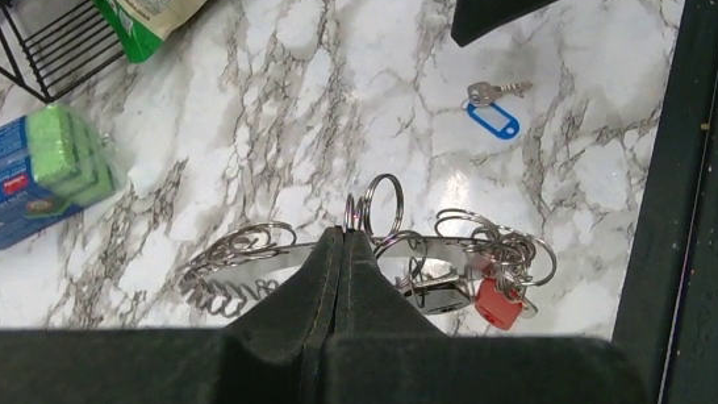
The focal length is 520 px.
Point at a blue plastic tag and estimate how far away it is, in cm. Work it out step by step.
Pixel: (509, 130)
Endpoints: (476, 106), (517, 135)
Size in pixels = √((517 − 476)² + (135 − 106)²) = 50 px
Actual size ≈ 4.2 cm
Depth = focal length × actual size / size in pixels = 520 × 4.2 / 50 = 43.7 cm
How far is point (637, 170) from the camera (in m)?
0.387
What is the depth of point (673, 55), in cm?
41.9
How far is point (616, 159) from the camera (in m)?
0.393
